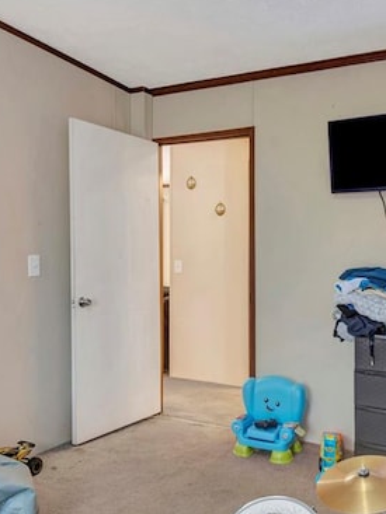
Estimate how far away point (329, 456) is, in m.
3.01
